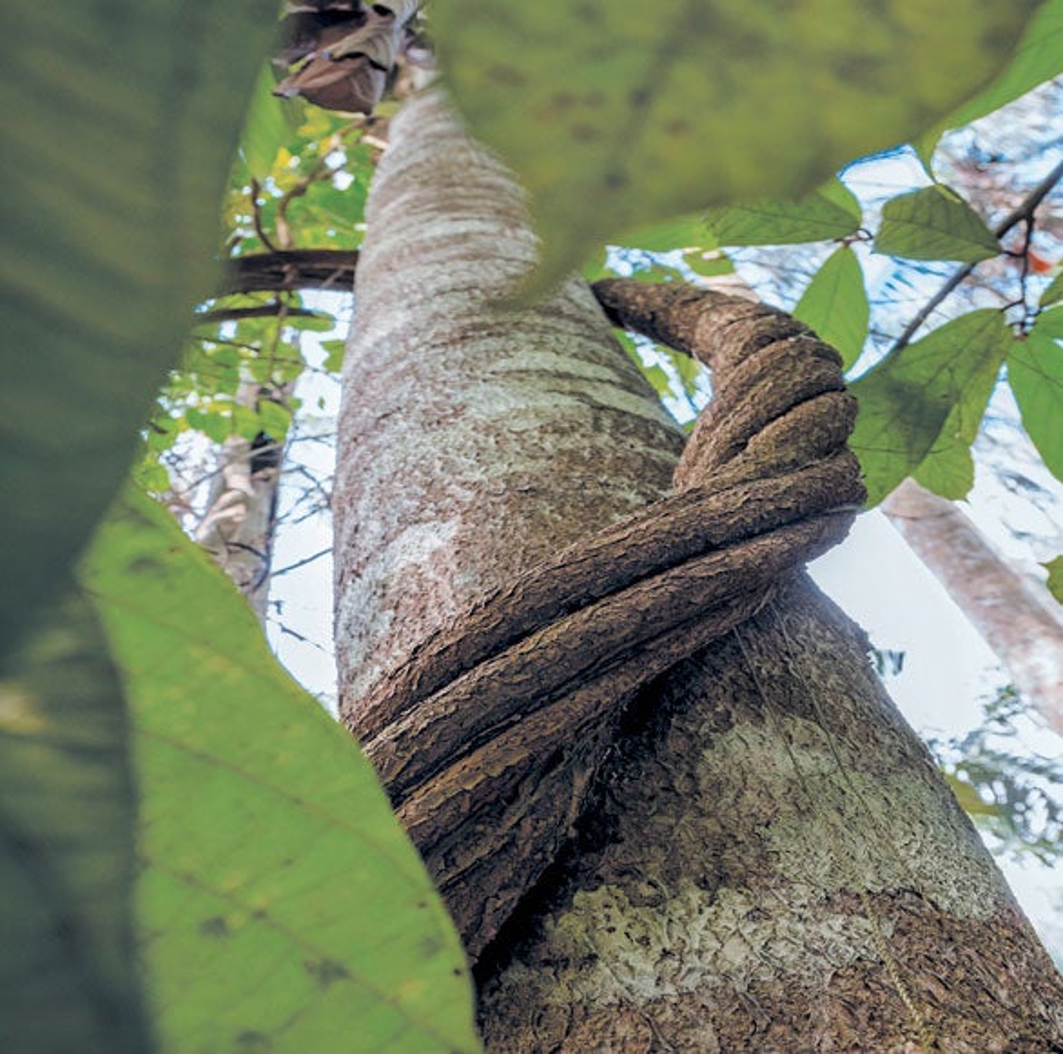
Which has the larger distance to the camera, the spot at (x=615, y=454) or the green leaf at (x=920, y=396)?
the green leaf at (x=920, y=396)
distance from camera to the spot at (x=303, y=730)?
~52.6 cm
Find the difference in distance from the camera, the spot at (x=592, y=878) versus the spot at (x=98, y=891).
~22.1 cm
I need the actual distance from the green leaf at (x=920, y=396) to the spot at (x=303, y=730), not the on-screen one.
~66.1 cm
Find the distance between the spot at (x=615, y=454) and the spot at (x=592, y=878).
~25.6 cm
